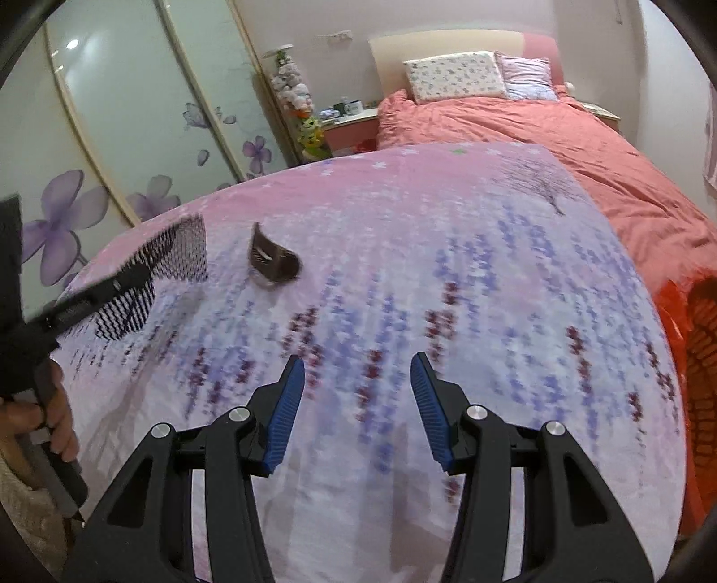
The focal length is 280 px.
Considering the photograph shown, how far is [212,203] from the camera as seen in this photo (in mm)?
442

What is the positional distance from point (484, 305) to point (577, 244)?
112 millimetres

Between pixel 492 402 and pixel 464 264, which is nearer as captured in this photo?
pixel 492 402

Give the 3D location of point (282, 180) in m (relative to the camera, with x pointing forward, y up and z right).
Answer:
(0.402, 0.178, -0.123)

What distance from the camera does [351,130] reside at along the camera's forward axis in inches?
67.01

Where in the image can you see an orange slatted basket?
(699, 359)

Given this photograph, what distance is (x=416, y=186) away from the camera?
279 millimetres

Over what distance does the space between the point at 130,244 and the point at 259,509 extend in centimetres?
69.9

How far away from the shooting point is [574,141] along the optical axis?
0.834 meters

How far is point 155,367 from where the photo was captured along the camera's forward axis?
20.5 centimetres

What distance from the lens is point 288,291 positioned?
220 mm

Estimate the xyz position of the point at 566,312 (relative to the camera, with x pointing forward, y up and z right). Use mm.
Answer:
(142, -13, 135)

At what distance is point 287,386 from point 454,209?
21.4cm

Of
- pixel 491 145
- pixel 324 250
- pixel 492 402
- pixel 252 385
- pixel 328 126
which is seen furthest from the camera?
pixel 328 126

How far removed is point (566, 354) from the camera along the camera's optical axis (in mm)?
126

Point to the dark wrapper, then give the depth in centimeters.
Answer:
(272, 263), 22.3 centimeters

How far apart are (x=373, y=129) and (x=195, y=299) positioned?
71.82 inches

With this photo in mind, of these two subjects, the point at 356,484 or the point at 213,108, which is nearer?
the point at 356,484

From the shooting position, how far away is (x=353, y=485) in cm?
11.5
